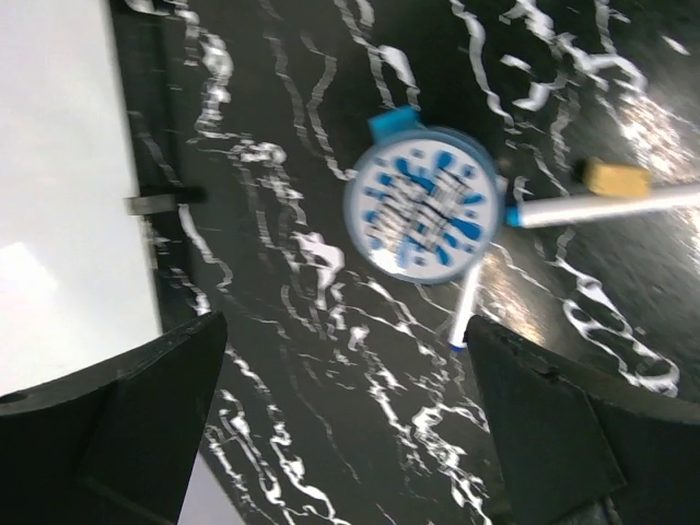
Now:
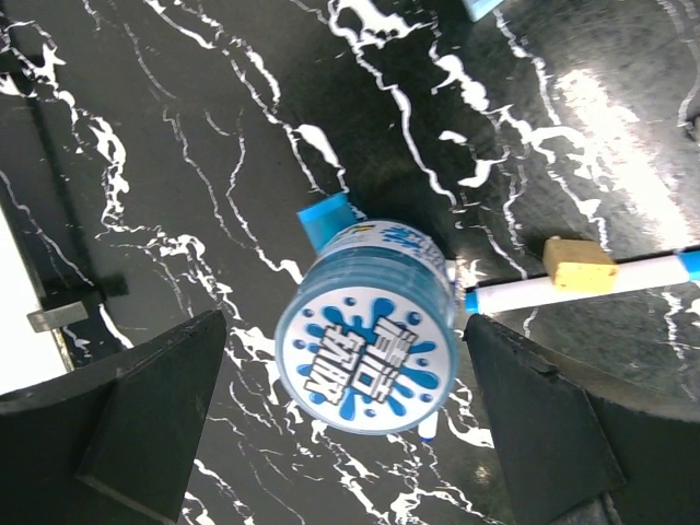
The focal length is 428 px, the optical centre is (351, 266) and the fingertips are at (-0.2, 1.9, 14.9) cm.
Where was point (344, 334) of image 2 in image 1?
[407, 184]
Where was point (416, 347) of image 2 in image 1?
[467, 199]
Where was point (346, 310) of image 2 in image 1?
[412, 160]
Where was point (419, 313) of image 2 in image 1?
[474, 167]
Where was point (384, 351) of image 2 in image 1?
[440, 202]
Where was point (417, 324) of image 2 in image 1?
[471, 177]
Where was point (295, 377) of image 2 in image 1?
[360, 223]
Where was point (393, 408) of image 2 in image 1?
[440, 257]
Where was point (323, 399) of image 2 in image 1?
[381, 246]
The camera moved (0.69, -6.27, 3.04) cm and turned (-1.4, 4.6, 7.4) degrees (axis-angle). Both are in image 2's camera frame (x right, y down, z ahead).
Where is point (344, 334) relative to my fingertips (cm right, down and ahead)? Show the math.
Same point in image 1: (407, 184)
Lens distortion: small
Corrected for the turn = (407, 184) rotated by (1.4, -4.6, -7.4) degrees = (361, 169)
Shift in y = 169 - 334 = -165 px
Pixels from centre = 169 - 266 = -97 px
Depth = (focal length × move down - pixels from centre × move ahead) / shift = (428 × (-6.27) - (-97) × 3.04) / (-165) = (-2683.56 - (-294.88)) / (-165) = -2388.68 / (-165) = 14.5 cm
Right of the camera = (x - centre x) × depth / focal length = (344 - 351) × 14.5 / 428 = -0.2 cm
Down from the camera = (y - centre y) × depth / focal length = (334 - 266) × 14.5 / 428 = 2.3 cm
From the fingertips = (right, down, depth) - fingertips = (-0.2, 2.3, 14.5) - (-0.2, 1.9, 14.9) = (0.0, 0.4, -0.4) cm
Between the fingers? yes
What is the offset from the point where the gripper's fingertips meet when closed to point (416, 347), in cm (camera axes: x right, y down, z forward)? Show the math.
Same point in image 1: (467, 199)
Lens distortion: small
Corrected for the turn = (467, 199) rotated by (1.4, -4.6, -7.4) degrees = (421, 177)
Shift in y = 177 - 347 = -170 px
Pixels from centre = 177 - 266 = -89 px
Depth = (focal length × move down - pixels from centre × move ahead) / shift = (428 × (-6.27) - (-89) × 3.04) / (-170) = (-2683.56 - (-270.56)) / (-170) = -2413 / (-170) = 14.2 cm
Right of the camera = (x - centre x) × depth / focal length = (416 - 351) × 14.2 / 428 = 2.2 cm
Down from the camera = (y - centre y) × depth / focal length = (347 - 266) × 14.2 / 428 = 2.7 cm
From the fingertips = (right, down, depth) - fingertips = (2.2, 2.7, 14.2) - (-0.2, 1.9, 14.9) = (2.4, 0.8, -0.7) cm
Between the fingers? maybe
